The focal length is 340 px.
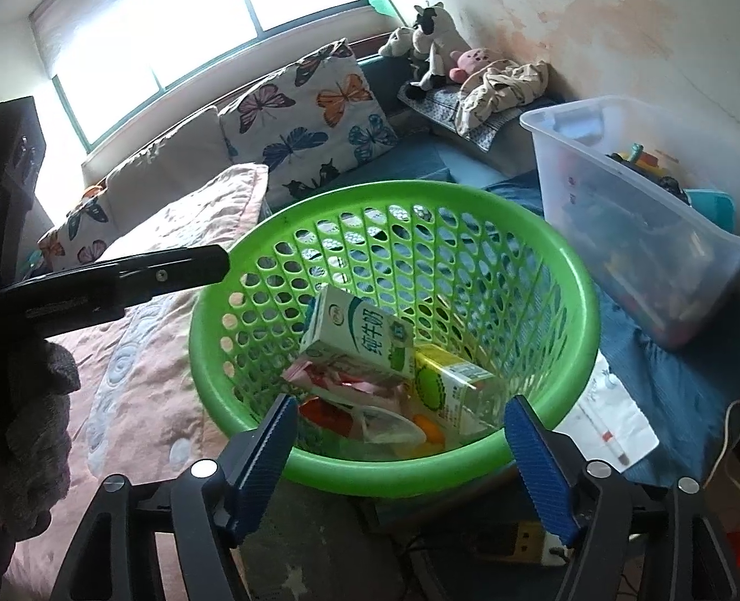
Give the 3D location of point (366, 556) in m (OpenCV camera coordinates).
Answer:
(-0.010, 0.266, 0.283)

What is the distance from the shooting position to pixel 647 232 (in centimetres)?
33.5

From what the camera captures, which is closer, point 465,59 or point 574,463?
point 574,463

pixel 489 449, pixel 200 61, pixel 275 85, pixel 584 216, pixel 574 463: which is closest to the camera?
pixel 574 463

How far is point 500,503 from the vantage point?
32.5cm

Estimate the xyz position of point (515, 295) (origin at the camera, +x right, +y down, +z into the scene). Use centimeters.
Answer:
(12.4, -0.5, 27.4)

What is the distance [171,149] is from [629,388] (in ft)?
4.818

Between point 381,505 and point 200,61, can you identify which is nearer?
point 381,505

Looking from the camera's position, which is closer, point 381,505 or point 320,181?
point 381,505

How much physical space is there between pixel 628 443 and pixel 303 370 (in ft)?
1.336

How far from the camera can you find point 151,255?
0.128 metres

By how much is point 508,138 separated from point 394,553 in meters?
0.891

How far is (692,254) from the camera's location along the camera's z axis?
0.888ft

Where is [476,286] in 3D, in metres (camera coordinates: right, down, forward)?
(0.102, -0.014, 0.320)

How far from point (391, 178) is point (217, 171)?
64.1cm

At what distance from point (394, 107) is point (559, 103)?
2.242 ft

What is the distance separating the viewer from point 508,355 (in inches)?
11.76

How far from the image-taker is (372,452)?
26.7 centimetres

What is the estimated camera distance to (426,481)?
0.119m

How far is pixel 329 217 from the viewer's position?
0.312 metres

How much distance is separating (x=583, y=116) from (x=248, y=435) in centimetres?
72.8

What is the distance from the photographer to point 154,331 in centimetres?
29.1

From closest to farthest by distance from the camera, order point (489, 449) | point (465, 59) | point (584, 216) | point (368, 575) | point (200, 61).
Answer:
point (489, 449), point (368, 575), point (584, 216), point (465, 59), point (200, 61)
